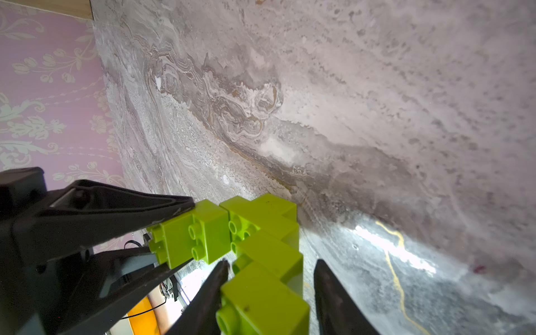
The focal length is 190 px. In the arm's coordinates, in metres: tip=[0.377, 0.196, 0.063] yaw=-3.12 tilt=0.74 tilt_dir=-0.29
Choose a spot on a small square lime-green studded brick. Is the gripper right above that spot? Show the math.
Small square lime-green studded brick: pixel (261, 306)
Where the gripper would land: (269, 271)
Offset right in the image: about 0.011 m (as if seen from straight overhead; perspective puts the point's pixel left of the landing spot)
Offset up in the image: about 0.003 m
Image right, in the arm's axes = (cos(yaw), sin(yaw)) = (cos(-3.12), sin(-3.12)) = (-1.000, -0.022)
Image up, in the arm's axes = (-sin(yaw), cos(yaw)) = (0.022, -1.000)
Move = offset right * image right + offset up * image up = 0.011 * (-1.000, -0.022) + 0.003 * (0.022, -1.000) = (-0.011, -0.003) m
Goal = tip + move = (0.377, 0.196) + (-0.011, -0.003) = (0.366, 0.193) m
Distance to move = sqrt((-0.011)^2 + (-0.003)^2) = 0.011 m
Lined up (within 0.02 m)? 0.011 < 0.02, so yes
